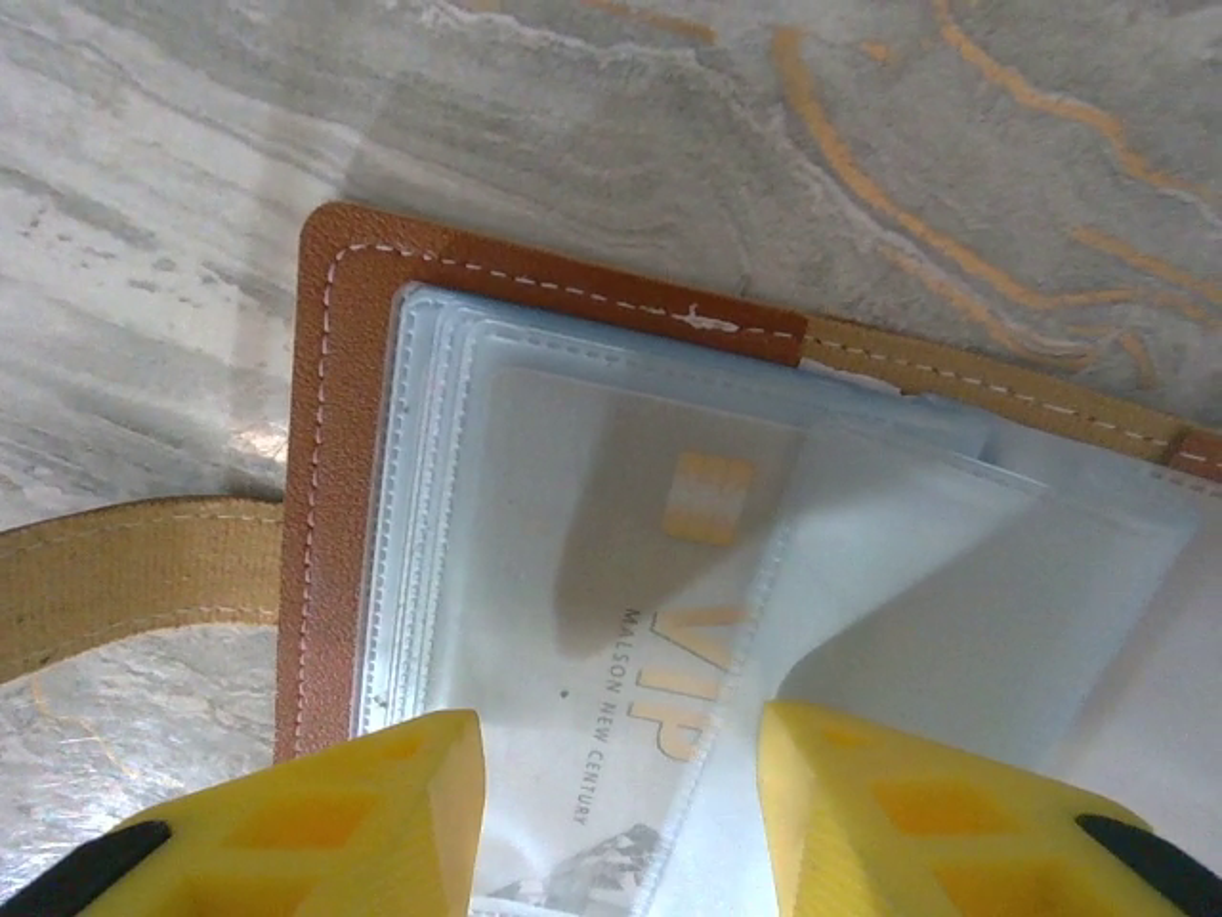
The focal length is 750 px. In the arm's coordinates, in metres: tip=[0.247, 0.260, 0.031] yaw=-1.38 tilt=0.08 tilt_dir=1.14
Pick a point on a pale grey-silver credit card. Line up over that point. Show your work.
Pale grey-silver credit card: at (650, 633)
Spot straight below the gripper: (624, 706)
Gap right in the picture ≈ 0.004 m
Gap up in the picture ≈ 0.011 m
Picture right, in the arm's axes = (cos(yaw), sin(yaw)) = (cos(-1.38), sin(-1.38)) = (0.190, -0.982)
Picture up, in the arm's axes = (-sin(yaw), cos(yaw)) = (0.982, 0.190)
Move = gap right × picture right + gap up × picture up = 0.004 × (0.190, -0.982) + 0.011 × (0.982, 0.190) = (0.012, -0.002) m
Goal = tip + move = (0.247, 0.260) + (0.012, -0.002) = (0.259, 0.258) m
Distance to move = √(0.012² + (-0.002)²) = 0.012 m
Already lined up (within 0.02 m)? 0.012 < 0.02, so yes
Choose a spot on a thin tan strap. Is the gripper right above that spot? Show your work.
Thin tan strap: at (134, 575)
Spot straight below the gripper: (624, 706)
Gap right in the picture ≈ -0.066 m
Gap up in the picture ≈ 0.016 m
Picture right, in the arm's axes = (cos(yaw), sin(yaw)) = (cos(-1.38), sin(-1.38)) = (0.190, -0.982)
Picture up, in the arm's axes = (-sin(yaw), cos(yaw)) = (0.982, 0.190)
Move = gap right × picture right + gap up × picture up = -0.066 × (0.190, -0.982) + 0.016 × (0.982, 0.190) = (0.003, 0.068) m
Goal = tip + move = (0.247, 0.260) + (0.003, 0.068) = (0.250, 0.328) m
Distance to move = √(0.003² + 0.068²) = 0.068 m
Lined up (within 0.02 m)? 0.068 ≥ 0.02, so no
